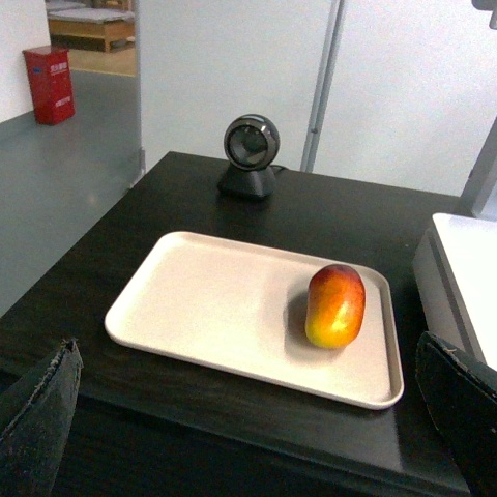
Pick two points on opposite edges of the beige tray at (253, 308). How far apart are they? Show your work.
Physical size: about 30.5 cm
Opposite edges: (132, 277), (398, 346)
Apparent size = sqrt((398 - 132)^2 + (346 - 277)^2) = 275 px
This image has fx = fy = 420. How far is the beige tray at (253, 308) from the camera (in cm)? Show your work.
Distance = focal length * physical size / apparent size = 420 * 30.5 / 275 = 46.6 cm
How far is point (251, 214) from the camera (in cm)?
67.1
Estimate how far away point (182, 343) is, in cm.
42.9
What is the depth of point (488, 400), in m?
0.077
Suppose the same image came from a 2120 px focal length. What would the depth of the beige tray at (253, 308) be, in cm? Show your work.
Distance = focal length * physical size / apparent size = 2120 * 30.5 / 275 = 235.1 cm
